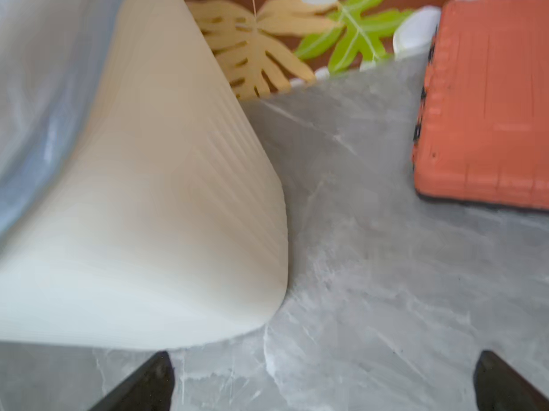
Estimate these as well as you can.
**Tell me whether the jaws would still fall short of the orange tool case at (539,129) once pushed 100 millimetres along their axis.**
yes

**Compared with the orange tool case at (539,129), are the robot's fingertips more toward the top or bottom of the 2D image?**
The robot's fingertips are closer to the bottom edge than the orange tool case at (539,129).

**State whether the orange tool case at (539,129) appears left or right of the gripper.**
Right, no doubt.

